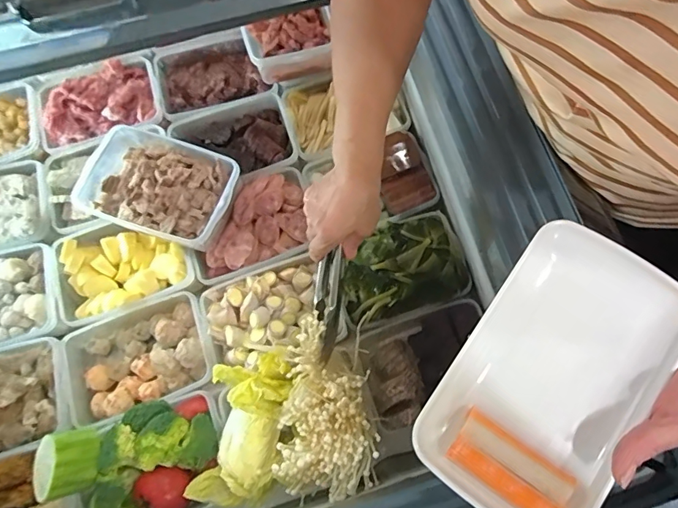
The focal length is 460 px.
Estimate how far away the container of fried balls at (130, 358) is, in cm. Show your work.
Edges: (67, 386), (209, 336)
True span ≈ 19.8 cm
Apparent span = √((209 − 67)² + (386 − 336)²) = 151 px
Distance = focal length × true span ÷ apparent span = 460 × 19.8 ÷ 151 = 60.3 cm
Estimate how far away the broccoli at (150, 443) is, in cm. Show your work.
Edges: (100, 443), (218, 436)
True span ≈ 13.7 cm
Apparent span = √((218 − 100)² + (443 − 436)²) = 118 px
Distance = focal length × true span ÷ apparent span = 460 × 13.7 ÷ 118 = 53.4 cm
